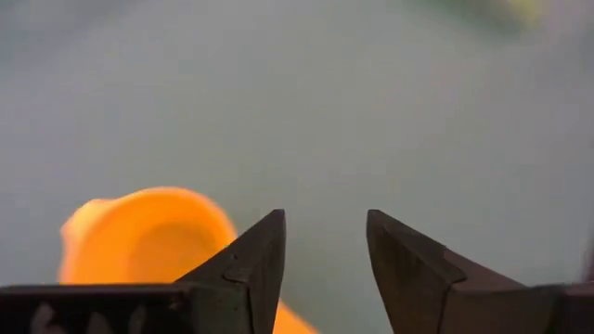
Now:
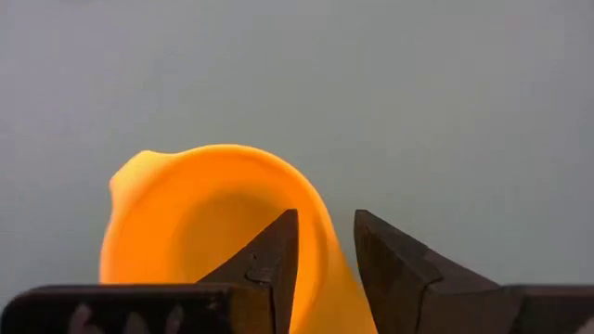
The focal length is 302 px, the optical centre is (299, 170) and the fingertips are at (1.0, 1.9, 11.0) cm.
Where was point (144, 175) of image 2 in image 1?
[91, 219]
